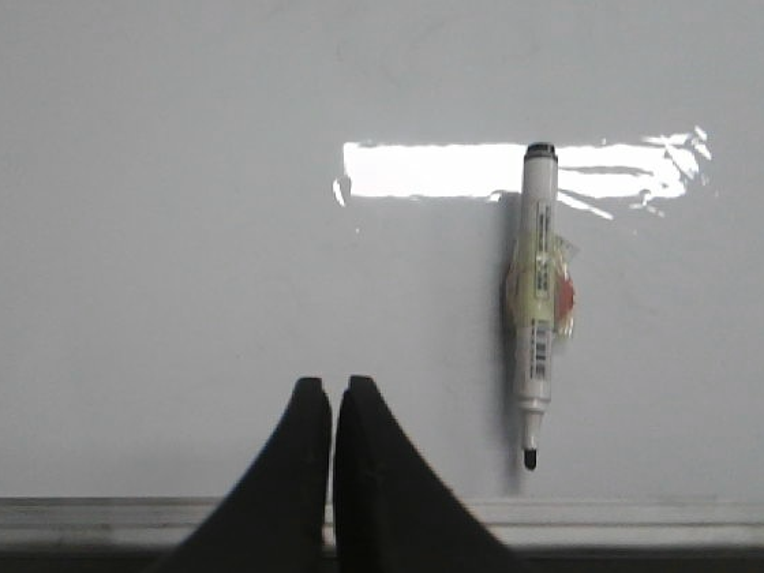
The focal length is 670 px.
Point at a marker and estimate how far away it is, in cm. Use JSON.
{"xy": [534, 274], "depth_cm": 28.8}
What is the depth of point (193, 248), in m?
0.311
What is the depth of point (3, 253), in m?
0.306
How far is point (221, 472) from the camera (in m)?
0.275
